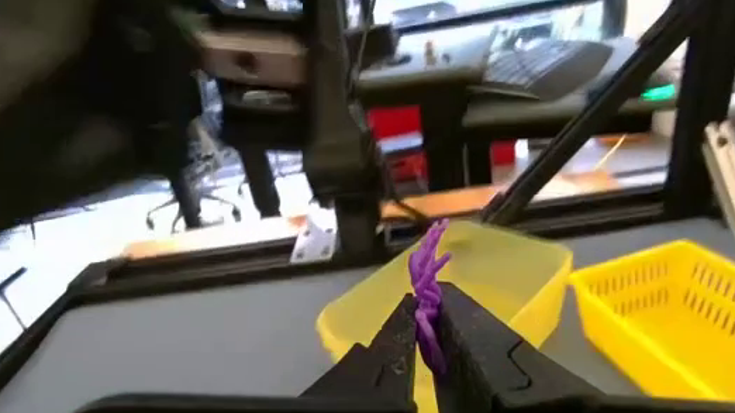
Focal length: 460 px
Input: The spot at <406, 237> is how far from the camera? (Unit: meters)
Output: 0.547 m.
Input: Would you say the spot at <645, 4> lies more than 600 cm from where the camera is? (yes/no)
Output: no
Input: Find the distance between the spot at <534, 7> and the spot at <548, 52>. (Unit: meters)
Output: Roughly 2.555 m.
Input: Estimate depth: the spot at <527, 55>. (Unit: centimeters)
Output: That's 93.3 cm.
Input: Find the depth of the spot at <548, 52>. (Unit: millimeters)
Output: About 949 mm from the camera.
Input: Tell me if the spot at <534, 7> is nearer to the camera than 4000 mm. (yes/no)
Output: yes
